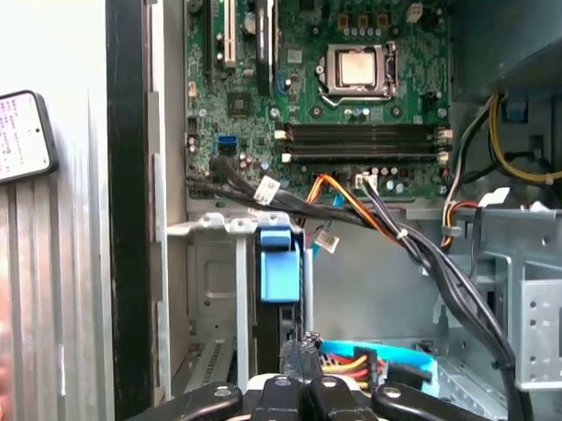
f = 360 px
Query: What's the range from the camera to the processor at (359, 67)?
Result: Depth: 33.3 centimetres.
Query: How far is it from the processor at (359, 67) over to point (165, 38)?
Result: I'd say 17.0 centimetres.
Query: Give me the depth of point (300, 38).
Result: I'd say 33.6 centimetres.
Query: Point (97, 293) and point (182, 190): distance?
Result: I'd say 13.5 centimetres.
